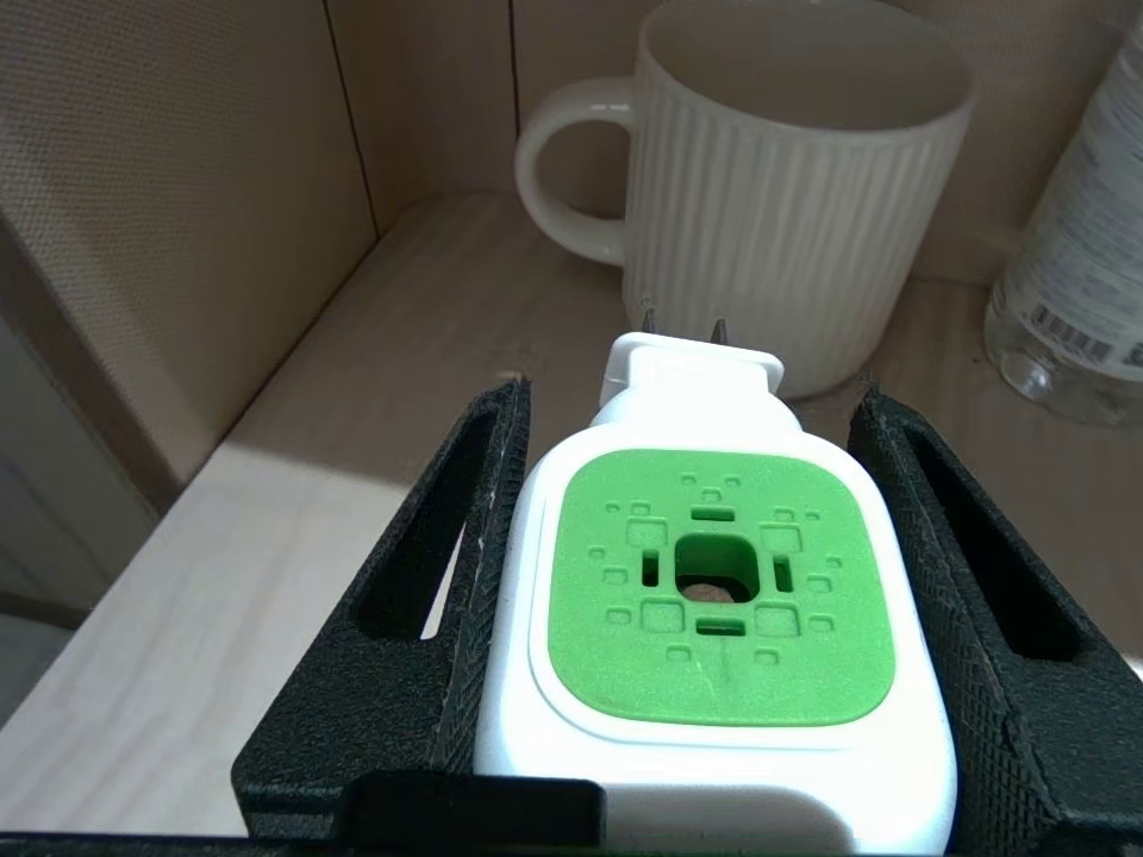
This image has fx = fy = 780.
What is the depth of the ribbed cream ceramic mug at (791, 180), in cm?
22.5
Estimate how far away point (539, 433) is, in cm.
23.7
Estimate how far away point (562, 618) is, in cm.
8.2
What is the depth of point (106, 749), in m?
0.17
